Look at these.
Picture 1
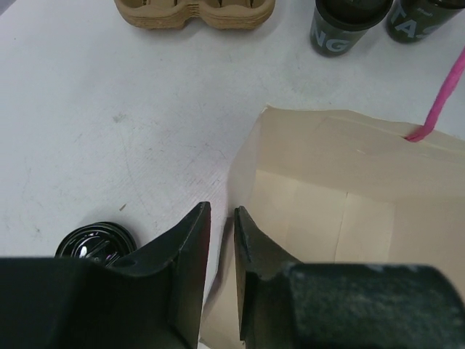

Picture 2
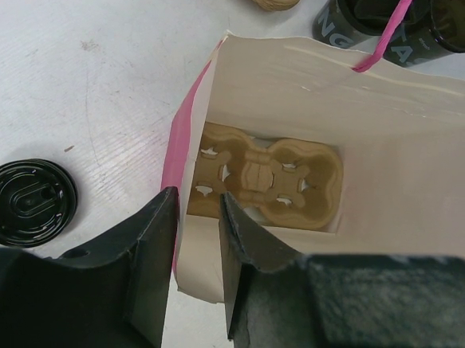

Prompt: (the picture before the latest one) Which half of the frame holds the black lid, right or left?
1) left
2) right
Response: 2

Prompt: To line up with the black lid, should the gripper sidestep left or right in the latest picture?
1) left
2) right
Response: 1

